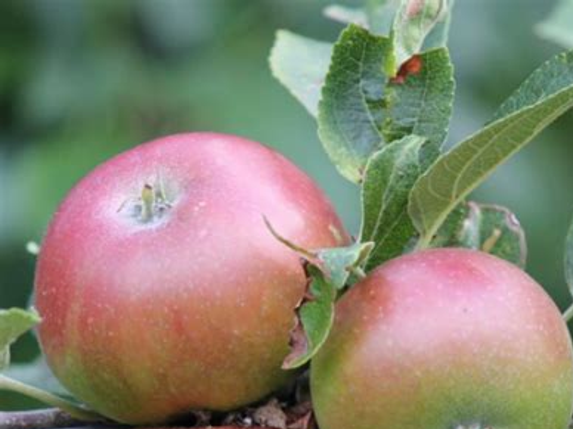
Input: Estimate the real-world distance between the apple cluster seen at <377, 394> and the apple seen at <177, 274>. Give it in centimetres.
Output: 5.8cm
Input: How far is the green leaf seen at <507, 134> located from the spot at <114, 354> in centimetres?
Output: 10.8cm
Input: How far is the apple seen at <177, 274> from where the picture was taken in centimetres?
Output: 52.8cm
